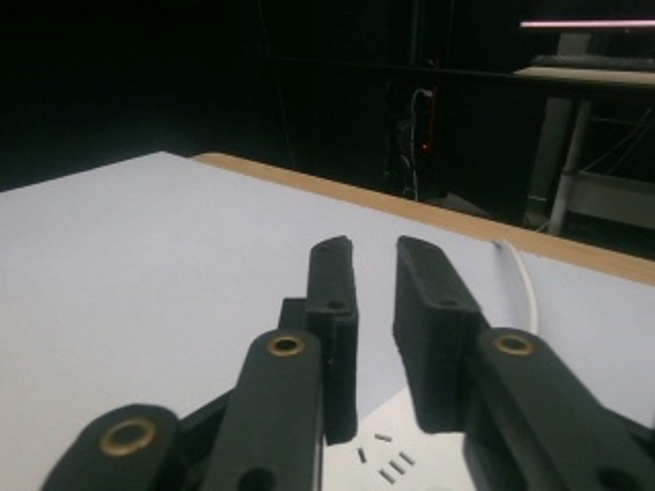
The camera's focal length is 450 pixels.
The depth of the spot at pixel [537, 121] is 175 cm.
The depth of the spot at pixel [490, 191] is 196 cm.
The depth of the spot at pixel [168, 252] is 42 cm.
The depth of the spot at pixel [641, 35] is 146 cm.
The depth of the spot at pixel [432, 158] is 211 cm.
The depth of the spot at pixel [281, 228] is 47 cm.
